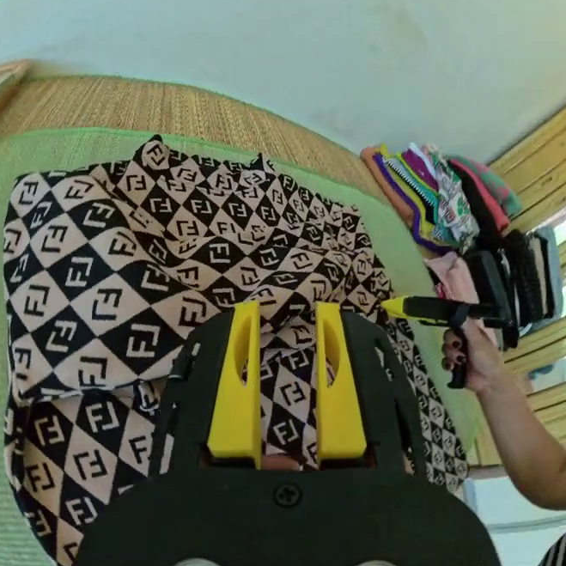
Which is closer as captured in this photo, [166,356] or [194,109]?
[166,356]

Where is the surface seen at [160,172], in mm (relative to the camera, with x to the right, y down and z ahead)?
(-155, -144, 272)

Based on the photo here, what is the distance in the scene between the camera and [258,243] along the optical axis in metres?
0.293

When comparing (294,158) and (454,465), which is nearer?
(454,465)

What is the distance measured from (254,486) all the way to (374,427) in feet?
0.128

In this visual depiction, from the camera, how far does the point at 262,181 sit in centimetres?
35.7

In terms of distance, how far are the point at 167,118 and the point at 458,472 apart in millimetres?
826

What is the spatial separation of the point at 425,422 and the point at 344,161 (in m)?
0.728

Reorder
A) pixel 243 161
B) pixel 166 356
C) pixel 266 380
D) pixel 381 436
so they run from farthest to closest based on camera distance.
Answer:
pixel 243 161, pixel 266 380, pixel 166 356, pixel 381 436

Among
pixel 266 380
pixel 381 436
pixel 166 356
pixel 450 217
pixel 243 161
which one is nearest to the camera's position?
pixel 381 436

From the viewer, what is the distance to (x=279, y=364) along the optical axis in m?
0.238

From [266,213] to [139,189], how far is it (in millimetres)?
175

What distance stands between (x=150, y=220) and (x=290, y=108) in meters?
0.593

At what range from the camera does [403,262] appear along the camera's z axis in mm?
557

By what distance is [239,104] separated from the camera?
20.64 inches

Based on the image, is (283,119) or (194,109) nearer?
(194,109)

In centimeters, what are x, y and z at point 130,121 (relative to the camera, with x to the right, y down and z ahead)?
(-25.2, -27.7, 31.1)

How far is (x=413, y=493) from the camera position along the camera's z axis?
0.038 meters

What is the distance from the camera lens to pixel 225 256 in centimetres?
25.6

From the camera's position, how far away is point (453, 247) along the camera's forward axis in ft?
2.491

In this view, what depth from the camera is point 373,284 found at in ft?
1.179

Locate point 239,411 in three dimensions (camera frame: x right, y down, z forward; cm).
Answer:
(-1.4, 4.0, 6.8)

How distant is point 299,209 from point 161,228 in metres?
0.232
